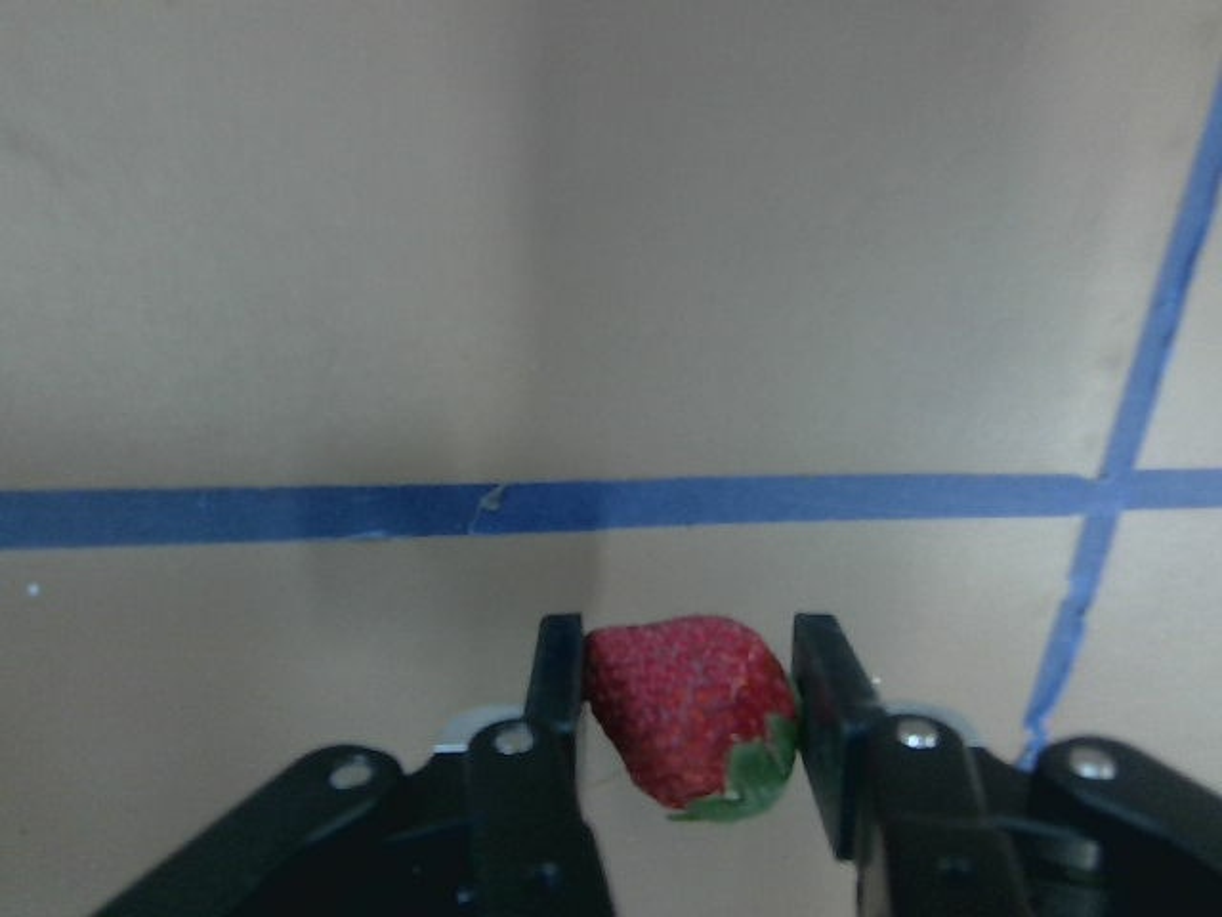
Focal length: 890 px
**Question:** Estimate the distance from the camera to the strawberry. [inches] Round it. Leave out the unit.
**Answer:** 6

**Question:** Across, is the strawberry bigger than 2 inches? Answer yes or no.
**Answer:** no

